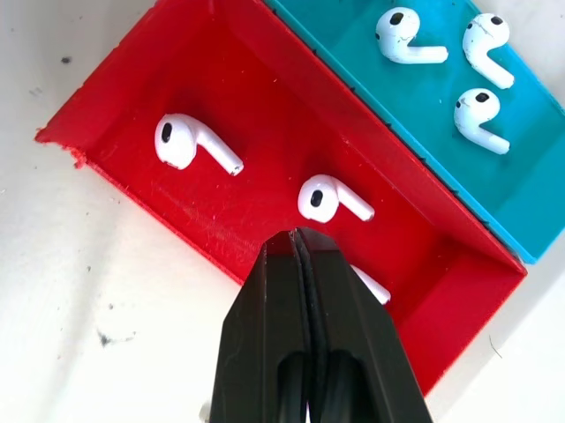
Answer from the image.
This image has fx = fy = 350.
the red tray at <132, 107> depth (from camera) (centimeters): 13.8
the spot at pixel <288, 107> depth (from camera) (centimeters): 15.1
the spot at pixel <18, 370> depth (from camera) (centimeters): 14.9
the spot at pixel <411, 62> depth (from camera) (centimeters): 15.7
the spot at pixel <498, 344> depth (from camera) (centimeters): 19.3
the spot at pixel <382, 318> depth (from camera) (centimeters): 6.5
